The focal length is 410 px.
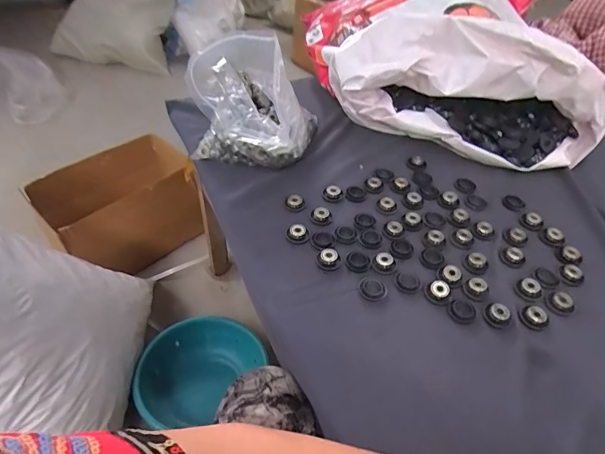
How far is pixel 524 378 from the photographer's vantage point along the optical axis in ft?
1.461

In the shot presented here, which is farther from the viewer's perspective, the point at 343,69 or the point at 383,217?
the point at 343,69

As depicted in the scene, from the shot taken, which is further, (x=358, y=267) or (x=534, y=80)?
(x=534, y=80)

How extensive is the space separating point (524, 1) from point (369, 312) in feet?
2.957

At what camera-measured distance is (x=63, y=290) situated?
66.0 centimetres

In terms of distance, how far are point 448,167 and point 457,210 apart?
11.5 centimetres

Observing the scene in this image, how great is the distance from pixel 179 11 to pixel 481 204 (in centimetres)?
193.5

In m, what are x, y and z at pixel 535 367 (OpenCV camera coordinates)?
(0.257, 0.154, 0.455)

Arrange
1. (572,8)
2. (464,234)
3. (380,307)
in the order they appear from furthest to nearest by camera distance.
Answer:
(572,8)
(464,234)
(380,307)

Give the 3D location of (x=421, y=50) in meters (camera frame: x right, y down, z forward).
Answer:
(0.196, -0.291, 0.679)

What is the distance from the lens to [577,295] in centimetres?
52.5

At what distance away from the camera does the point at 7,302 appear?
0.601 metres

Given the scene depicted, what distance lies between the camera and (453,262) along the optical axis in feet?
1.810

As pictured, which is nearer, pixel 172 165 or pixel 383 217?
pixel 383 217

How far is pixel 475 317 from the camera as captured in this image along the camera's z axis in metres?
0.494

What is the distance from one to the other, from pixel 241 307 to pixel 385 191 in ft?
1.855

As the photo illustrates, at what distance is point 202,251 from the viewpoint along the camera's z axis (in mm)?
1138

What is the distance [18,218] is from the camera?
34.23 inches

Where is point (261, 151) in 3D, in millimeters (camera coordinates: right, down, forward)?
(-65, -117, 644)

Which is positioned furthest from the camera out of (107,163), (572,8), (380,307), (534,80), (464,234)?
(107,163)

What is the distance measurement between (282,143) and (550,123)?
0.473 metres

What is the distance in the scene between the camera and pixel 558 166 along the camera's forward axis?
69.5cm

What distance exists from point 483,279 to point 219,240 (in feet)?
2.200
